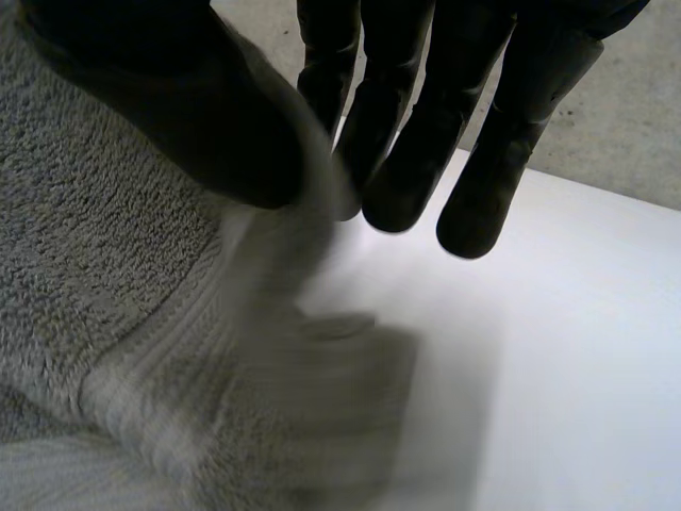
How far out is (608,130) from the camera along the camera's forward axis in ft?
1.641

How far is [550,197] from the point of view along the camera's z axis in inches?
19.63

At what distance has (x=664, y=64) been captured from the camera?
453 mm

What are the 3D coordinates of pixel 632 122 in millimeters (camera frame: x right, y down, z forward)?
(346, -151, 486)

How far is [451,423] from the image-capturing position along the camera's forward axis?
0.272 m

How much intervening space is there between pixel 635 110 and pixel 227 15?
0.606 metres

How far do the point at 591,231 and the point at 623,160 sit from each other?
129 millimetres

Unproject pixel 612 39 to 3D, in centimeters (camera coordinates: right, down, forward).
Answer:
(30.8, -23.7, 46.4)

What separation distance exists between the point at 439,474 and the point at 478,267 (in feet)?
0.646

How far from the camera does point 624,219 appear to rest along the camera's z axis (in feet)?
1.549

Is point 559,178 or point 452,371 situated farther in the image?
point 559,178

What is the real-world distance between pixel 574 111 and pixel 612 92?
0.042m

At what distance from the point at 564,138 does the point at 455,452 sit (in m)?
0.434

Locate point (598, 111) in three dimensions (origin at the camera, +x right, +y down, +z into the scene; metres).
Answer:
(0.313, -0.168, 0.497)

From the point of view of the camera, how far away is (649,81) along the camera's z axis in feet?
1.524

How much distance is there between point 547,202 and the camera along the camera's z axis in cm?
48.7

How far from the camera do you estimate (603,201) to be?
0.499m

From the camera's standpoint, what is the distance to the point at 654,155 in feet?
1.603

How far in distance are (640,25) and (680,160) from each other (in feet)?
0.520

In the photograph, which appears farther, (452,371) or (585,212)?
(585,212)
